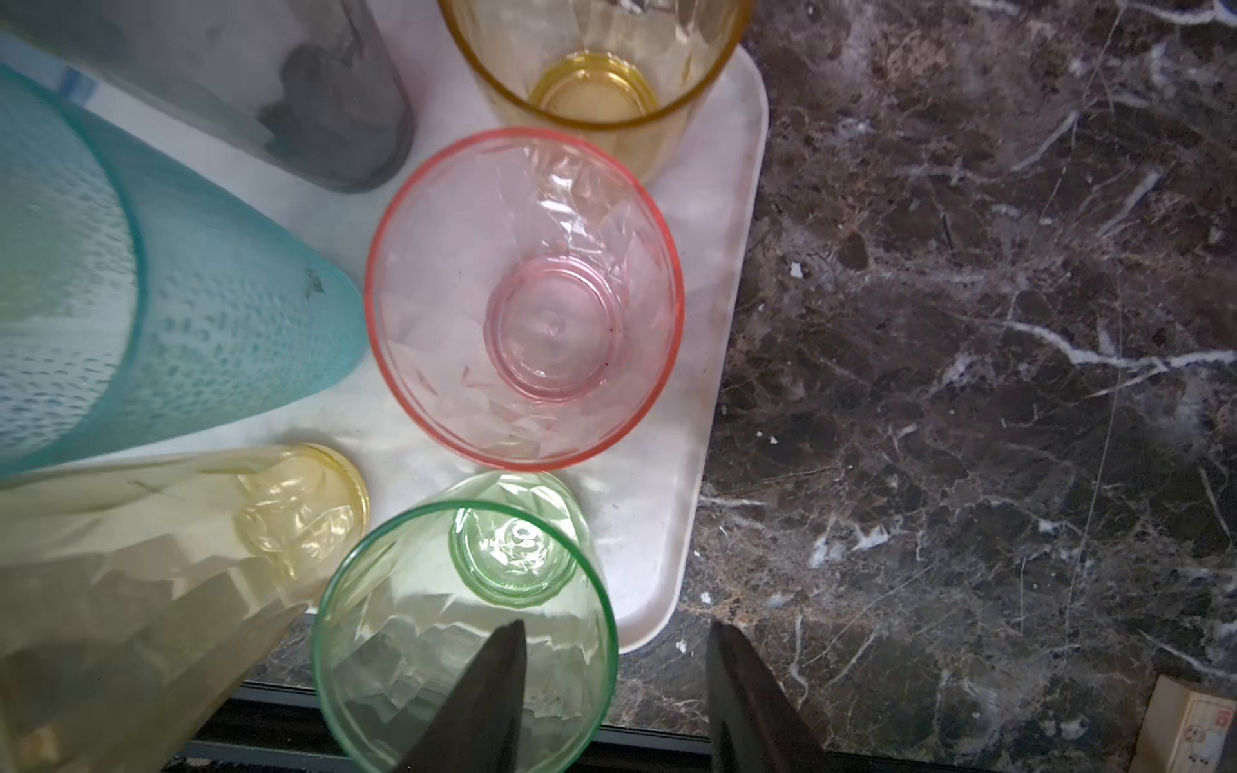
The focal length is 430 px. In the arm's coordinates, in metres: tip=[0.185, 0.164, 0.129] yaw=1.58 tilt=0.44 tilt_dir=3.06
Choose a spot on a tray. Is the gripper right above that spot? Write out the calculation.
Tray: at (638, 487)
Spot straight below the gripper: (604, 502)
Offset right in the picture ≈ 0.016 m
Offset up in the picture ≈ 0.007 m
Picture right, in the arm's axes = (cos(yaw), sin(yaw)) = (cos(1.58), sin(1.58)) = (-0.009, 1.000)
Picture up, in the arm's axes = (-sin(yaw), cos(yaw)) = (-1.000, -0.009)
Move = offset right × picture right + offset up × picture up = 0.016 × (-0.009, 1.000) + 0.007 × (-1.000, -0.009) = (-0.007, 0.016) m
Goal = tip + move = (0.185, 0.164) + (-0.007, 0.016) = (0.178, 0.180) m
Distance to move = √((-0.007)² + 0.016²) = 0.017 m
Lined up (within 0.02 m)? 0.017 < 0.02, so yes
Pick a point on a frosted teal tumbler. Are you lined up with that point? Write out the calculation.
Frosted teal tumbler: at (178, 320)
Spot straight below the gripper: (604, 502)
Offset right in the picture ≈ -0.096 m
Offset up in the picture ≈ 0.066 m
Picture right, in the arm's axes = (cos(yaw), sin(yaw)) = (cos(1.58), sin(1.58)) = (-0.009, 1.000)
Picture up, in the arm's axes = (-sin(yaw), cos(yaw)) = (-1.000, -0.009)
Move = offset right × picture right + offset up × picture up = -0.096 × (-0.009, 1.000) + 0.066 × (-1.000, -0.009) = (-0.065, -0.097) m
Goal = tip + move = (0.185, 0.164) + (-0.065, -0.097) = (0.120, 0.067) m
Distance to move = √((-0.065)² + (-0.097)²) = 0.117 m
Lined up (within 0.02 m)? 0.117 ≥ 0.02, so no
